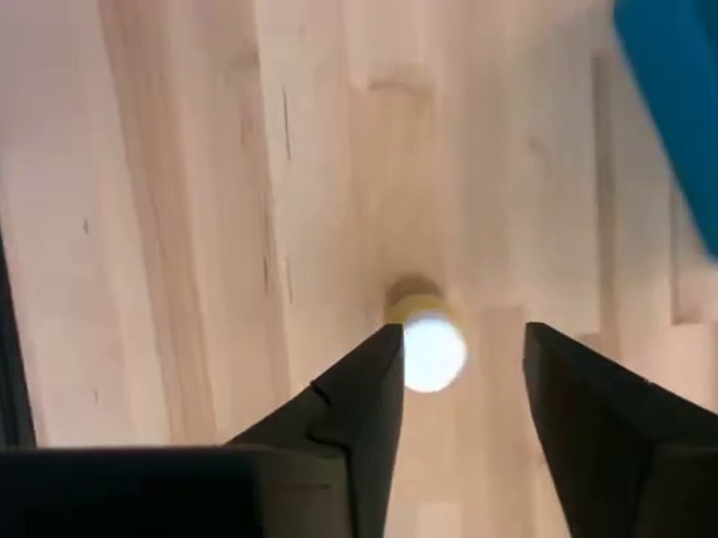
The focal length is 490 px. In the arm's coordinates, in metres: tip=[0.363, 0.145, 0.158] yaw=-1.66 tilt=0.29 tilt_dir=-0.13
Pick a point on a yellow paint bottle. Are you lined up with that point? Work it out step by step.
Yellow paint bottle: pixel (430, 347)
Going straight down, the gripper lands at: (443, 280)
Gap right in the image ≈ -0.009 m
Gap up in the image ≈ -0.015 m
Image right, in the arm's axes = (cos(yaw), sin(yaw)) = (cos(-1.66), sin(-1.66)) = (-0.089, -0.996)
Image up, in the arm's axes = (-sin(yaw), cos(yaw)) = (0.996, -0.089)
Move = gap right * image right + gap up * image up = -0.009 * (-0.089, -0.996) + (-0.015) * (0.996, -0.089) = (-0.014, 0.010) m
New position = tip + move = (0.363, 0.145) + (-0.014, 0.010) = (0.349, 0.155) m
Distance to move = sqrt((-0.014)^2 + 0.010^2) = 0.017 m
Lined up (within 0.02 m)? 0.017 < 0.02, so yes
